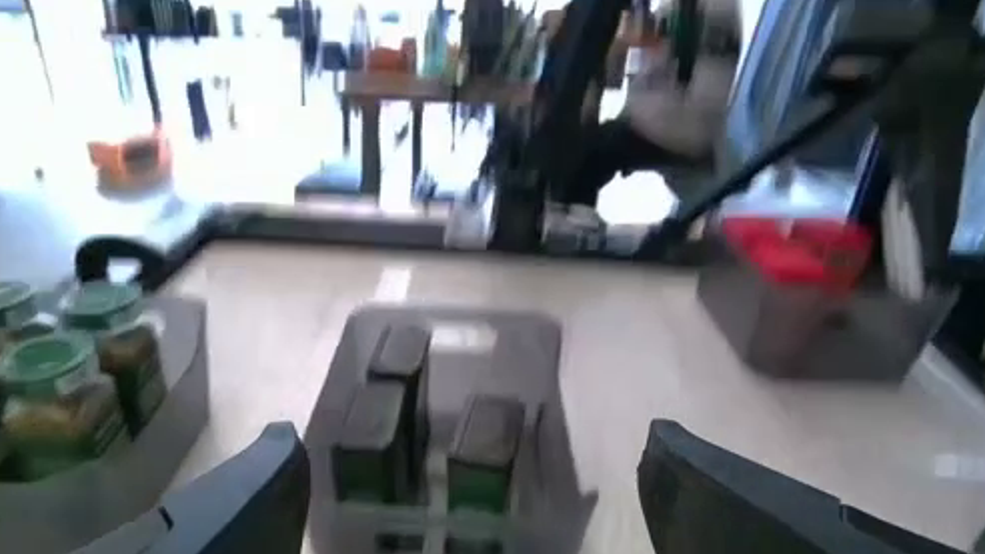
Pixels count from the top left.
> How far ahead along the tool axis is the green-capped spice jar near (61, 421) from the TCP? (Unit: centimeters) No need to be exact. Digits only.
24
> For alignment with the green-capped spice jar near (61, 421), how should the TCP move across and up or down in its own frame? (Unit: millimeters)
left by 218, down by 117
